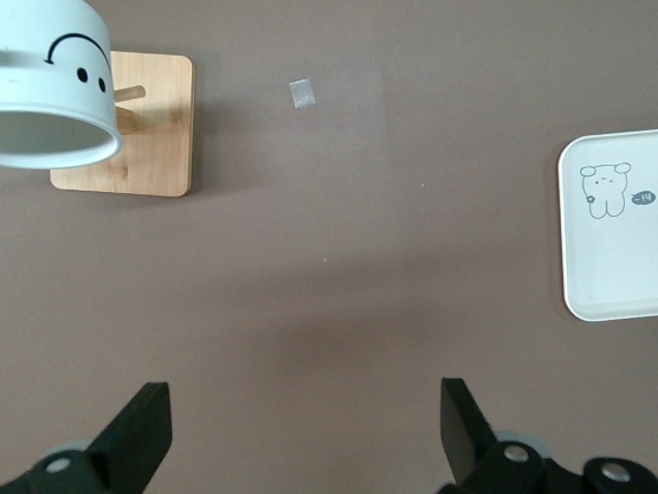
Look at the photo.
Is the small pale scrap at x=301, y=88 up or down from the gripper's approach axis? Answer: up
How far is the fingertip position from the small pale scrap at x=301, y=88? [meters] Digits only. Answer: 0.421
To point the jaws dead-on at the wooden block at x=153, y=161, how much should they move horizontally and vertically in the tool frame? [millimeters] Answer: left 202, up 94
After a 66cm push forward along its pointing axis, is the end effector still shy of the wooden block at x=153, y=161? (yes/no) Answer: No.
